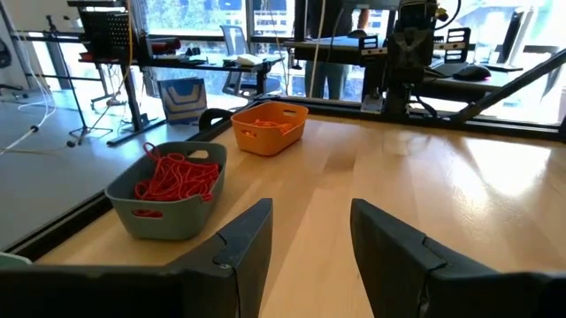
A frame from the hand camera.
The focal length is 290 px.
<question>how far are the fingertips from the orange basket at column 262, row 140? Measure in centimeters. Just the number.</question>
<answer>40</answer>
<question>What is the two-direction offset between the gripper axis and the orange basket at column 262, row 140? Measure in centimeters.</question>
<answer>left 5, then down 8</answer>
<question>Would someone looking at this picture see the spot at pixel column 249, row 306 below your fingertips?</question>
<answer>yes</answer>
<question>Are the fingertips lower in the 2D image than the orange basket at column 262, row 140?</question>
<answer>yes</answer>
